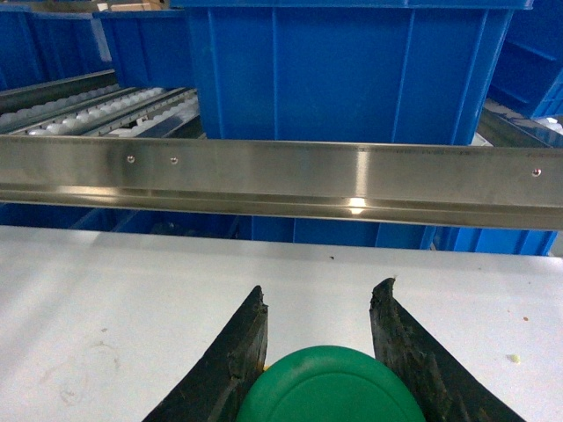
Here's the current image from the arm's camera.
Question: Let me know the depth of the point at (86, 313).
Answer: The range from the camera to the point at (86, 313) is 436 millimeters.

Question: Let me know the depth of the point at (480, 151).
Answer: The range from the camera to the point at (480, 151) is 367 millimeters.

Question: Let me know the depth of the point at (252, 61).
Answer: The range from the camera to the point at (252, 61) is 377 millimeters.

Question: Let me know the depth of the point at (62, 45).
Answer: The range from the camera to the point at (62, 45) is 913 millimeters.

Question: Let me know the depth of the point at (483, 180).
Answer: The range from the camera to the point at (483, 180) is 389 millimeters.

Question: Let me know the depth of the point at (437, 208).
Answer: The range from the camera to the point at (437, 208) is 421 millimeters.

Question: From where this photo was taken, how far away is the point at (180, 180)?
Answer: In camera coordinates, the point at (180, 180) has a depth of 436 millimeters.

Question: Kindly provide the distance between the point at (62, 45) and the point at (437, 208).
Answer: The point at (62, 45) and the point at (437, 208) sit about 1006 millimeters from each other.

